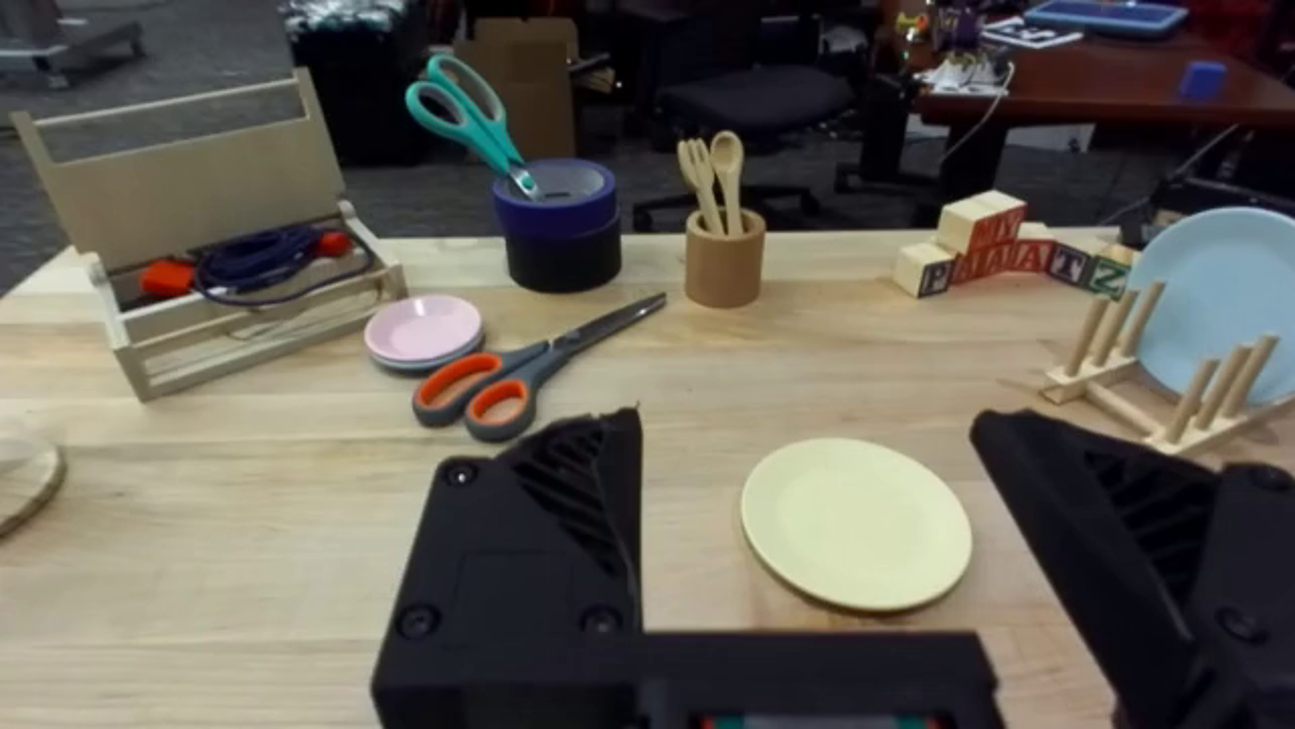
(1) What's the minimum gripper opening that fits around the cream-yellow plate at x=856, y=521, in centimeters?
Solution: About 11.4cm.
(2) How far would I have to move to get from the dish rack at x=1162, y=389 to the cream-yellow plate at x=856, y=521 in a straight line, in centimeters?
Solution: The distance is about 25.1cm.
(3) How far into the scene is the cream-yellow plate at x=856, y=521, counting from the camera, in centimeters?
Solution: Close to 38.0cm.
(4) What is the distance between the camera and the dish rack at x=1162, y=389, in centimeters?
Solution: About 47.3cm from the camera.
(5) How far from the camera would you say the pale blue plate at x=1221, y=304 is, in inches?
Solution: I'd say 17.0in.
